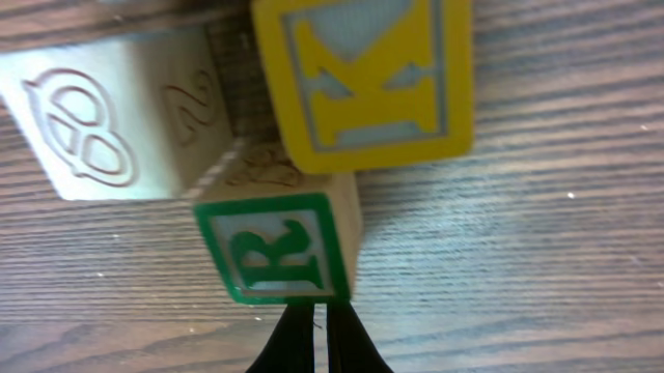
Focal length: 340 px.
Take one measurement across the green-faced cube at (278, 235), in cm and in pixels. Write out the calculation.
Real size: about 3.9 cm
Edge pixels: (278, 144), (278, 303)
Size in the image = 303 - 144 = 159 px
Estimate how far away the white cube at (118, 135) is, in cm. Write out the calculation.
Real size: about 3.0 cm
Edge pixels: (104, 40), (128, 198)
Size in the image = sqrt((128 - 104)^2 + (198 - 40)^2) = 160 px
Depth = focal length * real size / size in the image = 340 * 3.0 / 160 = 6.4 cm
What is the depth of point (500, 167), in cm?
8.7
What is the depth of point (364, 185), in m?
0.095
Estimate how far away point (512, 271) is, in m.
0.103
